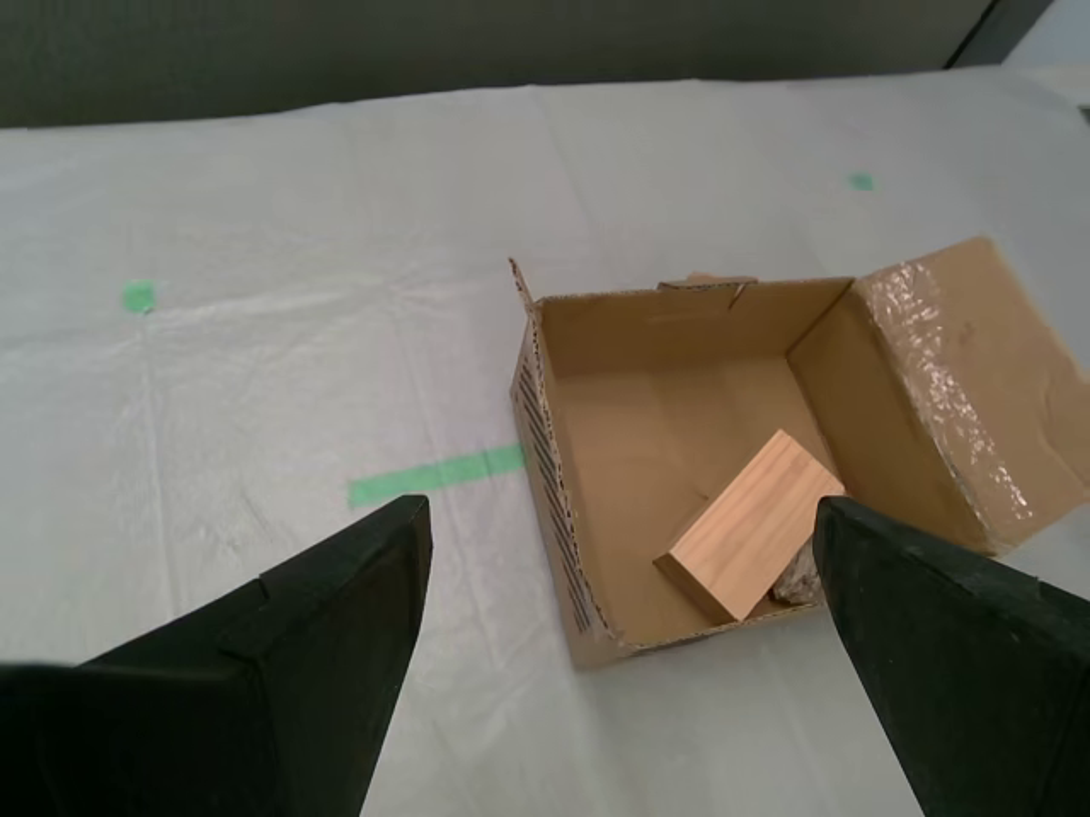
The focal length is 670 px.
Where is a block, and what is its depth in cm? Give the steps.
Location: (733, 554)
Edges: (690, 598), (818, 464)
Size in the image = √((818 - 690)² + (598 - 464)²) = 185 px
Physical size ≈ 12.5 cm
Distance from the camera = focal length × physical size / size in the image = 670 × 12.5 / 185 = 45.3 cm
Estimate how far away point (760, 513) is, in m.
0.429
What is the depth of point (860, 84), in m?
0.742
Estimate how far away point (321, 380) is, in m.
0.463
